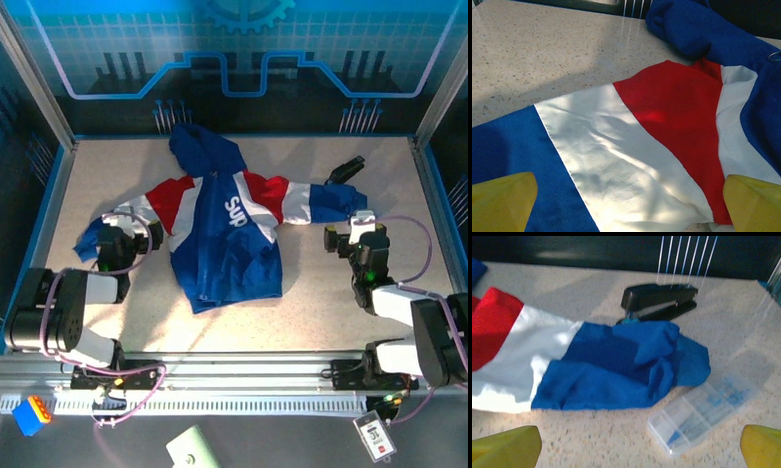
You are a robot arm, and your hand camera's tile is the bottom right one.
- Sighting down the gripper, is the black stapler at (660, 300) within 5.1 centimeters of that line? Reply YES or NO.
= YES
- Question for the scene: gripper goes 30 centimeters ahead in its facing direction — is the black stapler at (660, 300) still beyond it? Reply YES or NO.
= NO
